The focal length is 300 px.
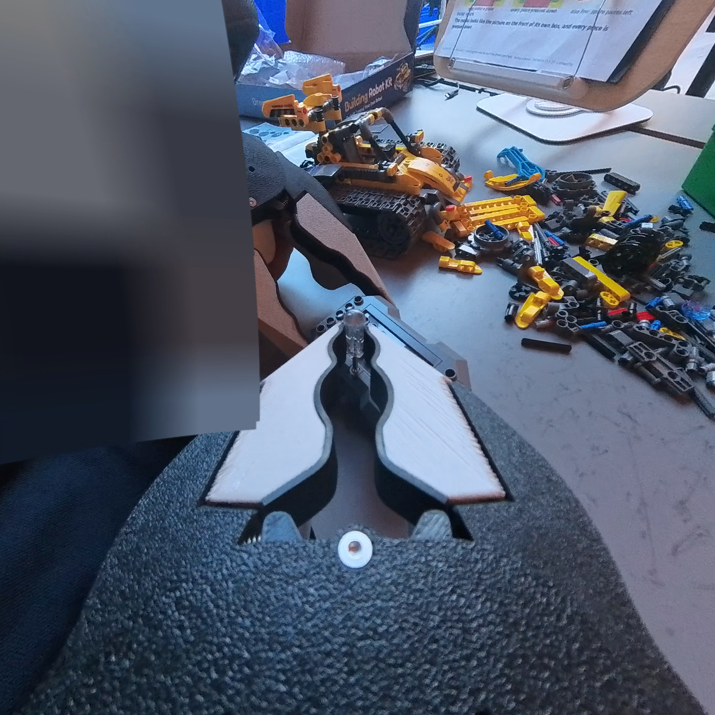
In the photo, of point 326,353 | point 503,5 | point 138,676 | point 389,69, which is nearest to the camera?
point 138,676

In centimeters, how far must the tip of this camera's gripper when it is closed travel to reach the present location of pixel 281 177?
12.1

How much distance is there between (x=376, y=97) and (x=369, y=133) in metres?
0.393

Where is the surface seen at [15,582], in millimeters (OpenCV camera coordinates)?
(-128, 84, 112)

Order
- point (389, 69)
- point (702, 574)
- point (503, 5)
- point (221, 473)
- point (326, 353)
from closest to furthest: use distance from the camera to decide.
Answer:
point (221, 473)
point (326, 353)
point (702, 574)
point (503, 5)
point (389, 69)

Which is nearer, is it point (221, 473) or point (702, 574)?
point (221, 473)

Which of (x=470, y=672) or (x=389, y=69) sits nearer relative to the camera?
(x=470, y=672)

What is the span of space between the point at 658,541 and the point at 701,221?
312mm

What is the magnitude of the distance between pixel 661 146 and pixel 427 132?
309mm

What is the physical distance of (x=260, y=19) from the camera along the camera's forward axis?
615 mm

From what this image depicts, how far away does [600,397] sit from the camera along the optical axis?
18.7 cm

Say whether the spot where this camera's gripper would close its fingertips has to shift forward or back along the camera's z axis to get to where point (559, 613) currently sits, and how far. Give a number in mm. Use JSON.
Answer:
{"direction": "back", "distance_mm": 108}

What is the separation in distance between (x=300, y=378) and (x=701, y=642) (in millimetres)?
191

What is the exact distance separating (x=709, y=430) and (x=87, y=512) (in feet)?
1.066

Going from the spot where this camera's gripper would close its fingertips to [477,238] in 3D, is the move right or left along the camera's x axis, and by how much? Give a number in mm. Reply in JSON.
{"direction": "right", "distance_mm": 111}

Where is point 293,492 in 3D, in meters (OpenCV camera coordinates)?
(-0.014, 0.029, 0.065)

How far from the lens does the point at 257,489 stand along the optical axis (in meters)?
0.065

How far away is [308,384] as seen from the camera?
0.096m

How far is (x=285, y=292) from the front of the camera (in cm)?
28.2

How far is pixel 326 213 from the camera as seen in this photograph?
0.678 feet

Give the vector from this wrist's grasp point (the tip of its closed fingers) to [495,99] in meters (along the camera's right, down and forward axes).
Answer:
(0.249, -0.451, 0.387)

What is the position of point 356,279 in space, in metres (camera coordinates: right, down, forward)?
(-0.001, -0.056, 0.214)

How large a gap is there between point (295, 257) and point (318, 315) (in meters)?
0.095

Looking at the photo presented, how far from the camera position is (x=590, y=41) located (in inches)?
12.93

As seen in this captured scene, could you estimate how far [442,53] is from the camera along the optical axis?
46.1 cm

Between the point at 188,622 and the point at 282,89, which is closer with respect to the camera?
the point at 188,622

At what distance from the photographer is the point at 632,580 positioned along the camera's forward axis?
13.4 cm
